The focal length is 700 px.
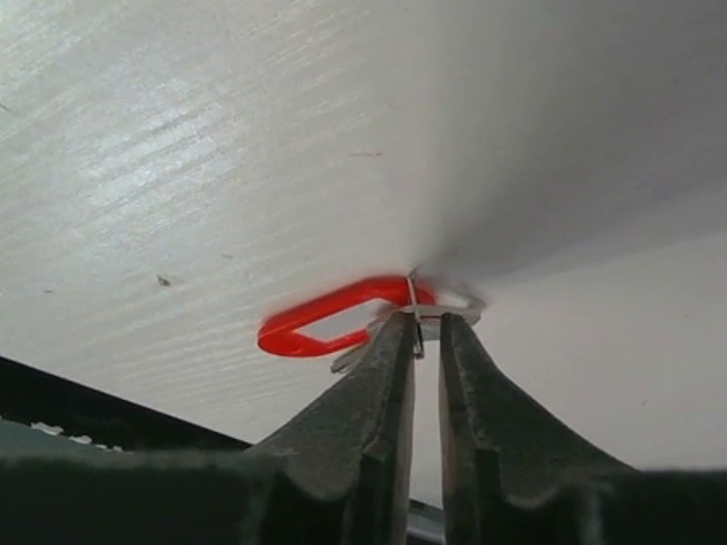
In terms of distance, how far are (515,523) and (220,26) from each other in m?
0.07

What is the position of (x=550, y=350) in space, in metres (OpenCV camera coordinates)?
(0.051, 0.021, 0.186)

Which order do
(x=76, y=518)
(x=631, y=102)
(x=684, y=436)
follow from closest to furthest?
(x=76, y=518) < (x=631, y=102) < (x=684, y=436)

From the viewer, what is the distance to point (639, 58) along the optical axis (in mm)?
92

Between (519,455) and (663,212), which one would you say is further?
(663,212)

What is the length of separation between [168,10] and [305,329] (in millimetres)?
94

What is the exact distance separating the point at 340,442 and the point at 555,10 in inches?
2.36

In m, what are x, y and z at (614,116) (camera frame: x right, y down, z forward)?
(0.039, -0.024, 0.103)

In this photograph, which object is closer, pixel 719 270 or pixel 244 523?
pixel 244 523

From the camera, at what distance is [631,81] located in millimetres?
96

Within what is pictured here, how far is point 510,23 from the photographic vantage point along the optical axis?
0.09m

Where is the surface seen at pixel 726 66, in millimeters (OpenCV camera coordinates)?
(52, -29, 92)

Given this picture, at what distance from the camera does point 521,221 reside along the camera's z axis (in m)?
0.13

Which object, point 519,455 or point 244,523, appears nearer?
point 244,523

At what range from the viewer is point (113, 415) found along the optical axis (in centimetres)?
25.5

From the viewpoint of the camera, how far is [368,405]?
0.10 m

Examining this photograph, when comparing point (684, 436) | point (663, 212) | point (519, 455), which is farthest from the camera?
point (684, 436)

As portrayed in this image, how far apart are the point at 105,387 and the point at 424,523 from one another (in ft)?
0.94

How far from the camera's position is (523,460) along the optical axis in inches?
2.94

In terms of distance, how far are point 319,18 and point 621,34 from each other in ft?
0.13

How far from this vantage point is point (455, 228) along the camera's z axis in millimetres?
132

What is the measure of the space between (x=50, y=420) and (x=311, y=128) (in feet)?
0.60

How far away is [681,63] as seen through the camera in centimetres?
9.2
